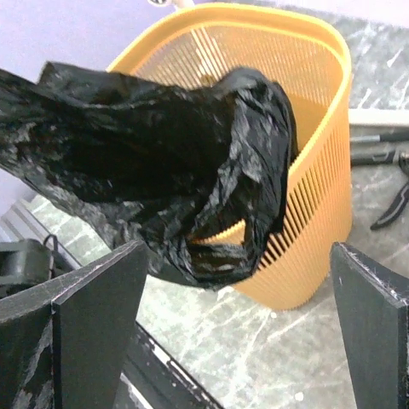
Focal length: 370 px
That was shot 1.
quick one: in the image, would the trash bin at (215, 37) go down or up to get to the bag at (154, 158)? Down.
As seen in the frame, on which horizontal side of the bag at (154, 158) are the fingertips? Right.
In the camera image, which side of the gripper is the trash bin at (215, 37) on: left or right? Left.
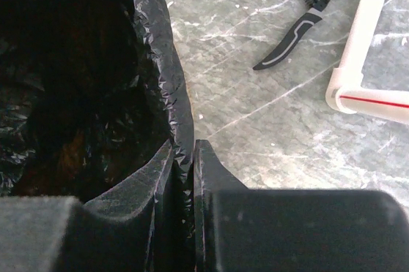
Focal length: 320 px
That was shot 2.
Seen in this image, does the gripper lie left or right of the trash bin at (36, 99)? Right.
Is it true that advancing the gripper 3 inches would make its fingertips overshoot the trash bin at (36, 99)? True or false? False.
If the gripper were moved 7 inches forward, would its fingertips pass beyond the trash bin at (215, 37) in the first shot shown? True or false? False.
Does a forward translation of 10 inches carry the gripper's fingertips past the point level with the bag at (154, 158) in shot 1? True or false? True.
